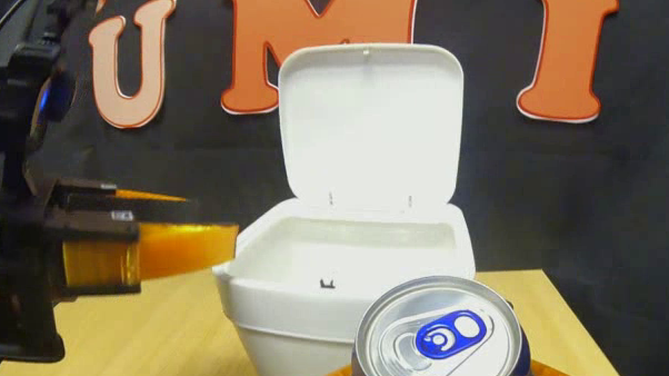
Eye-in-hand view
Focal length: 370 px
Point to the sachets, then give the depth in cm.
I can't spot any sachets.
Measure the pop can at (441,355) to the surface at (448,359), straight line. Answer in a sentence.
It's about 0.3 centimeters.
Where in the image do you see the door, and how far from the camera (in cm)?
This image doesn't seem to have a door in it.
